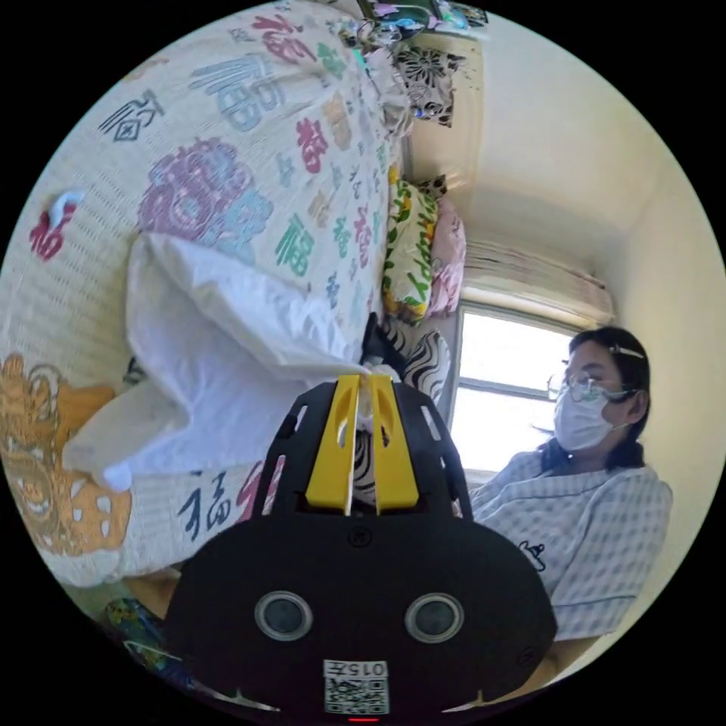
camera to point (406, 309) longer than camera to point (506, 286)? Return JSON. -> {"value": false}
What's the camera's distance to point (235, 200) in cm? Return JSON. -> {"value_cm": 15.8}
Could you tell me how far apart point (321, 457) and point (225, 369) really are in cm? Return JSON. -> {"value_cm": 19.9}
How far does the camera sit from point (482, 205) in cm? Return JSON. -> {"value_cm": 126.9}
